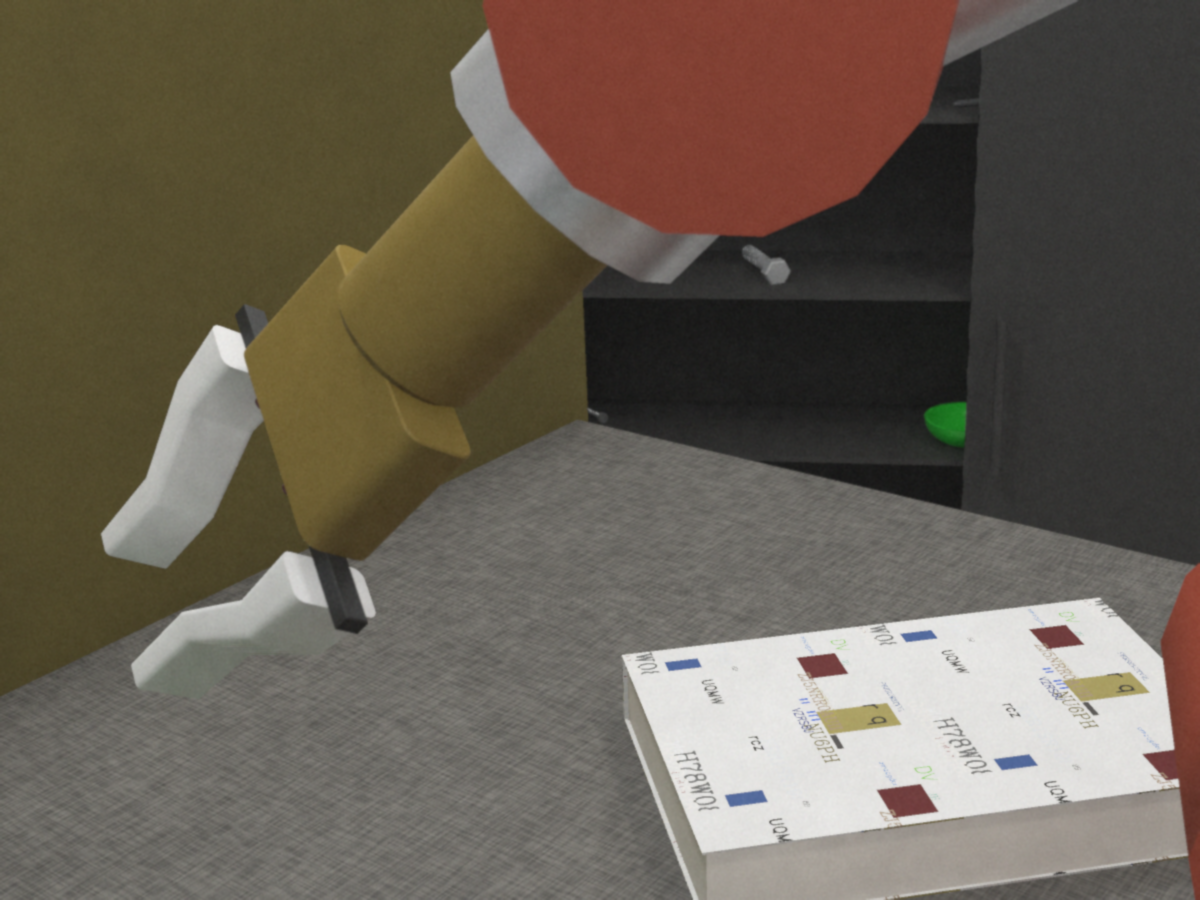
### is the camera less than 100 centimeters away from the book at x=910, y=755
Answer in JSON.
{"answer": true}

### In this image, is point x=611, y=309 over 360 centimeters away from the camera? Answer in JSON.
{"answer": false}

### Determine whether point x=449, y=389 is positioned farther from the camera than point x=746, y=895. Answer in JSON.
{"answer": false}

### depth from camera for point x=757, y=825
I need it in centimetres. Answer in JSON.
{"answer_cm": 65.7}

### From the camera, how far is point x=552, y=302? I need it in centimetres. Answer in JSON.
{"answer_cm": 45.4}

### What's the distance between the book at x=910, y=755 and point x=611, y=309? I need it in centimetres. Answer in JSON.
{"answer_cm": 128.3}

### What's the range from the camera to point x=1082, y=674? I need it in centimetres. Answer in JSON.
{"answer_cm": 75.6}

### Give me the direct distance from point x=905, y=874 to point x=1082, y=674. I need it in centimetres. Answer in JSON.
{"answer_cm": 14.8}

